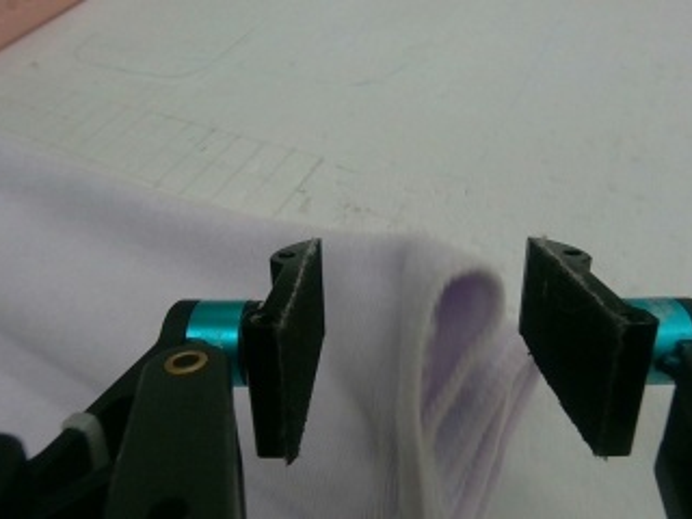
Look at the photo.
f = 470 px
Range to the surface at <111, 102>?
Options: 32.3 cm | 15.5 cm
32.3 cm
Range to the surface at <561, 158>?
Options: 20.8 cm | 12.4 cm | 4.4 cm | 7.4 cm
20.8 cm
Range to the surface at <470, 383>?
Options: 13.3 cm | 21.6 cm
13.3 cm
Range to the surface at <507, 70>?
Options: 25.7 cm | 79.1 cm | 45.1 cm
25.7 cm
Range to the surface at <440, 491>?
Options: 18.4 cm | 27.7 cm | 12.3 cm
12.3 cm
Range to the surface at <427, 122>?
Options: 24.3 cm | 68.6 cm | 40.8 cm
24.3 cm
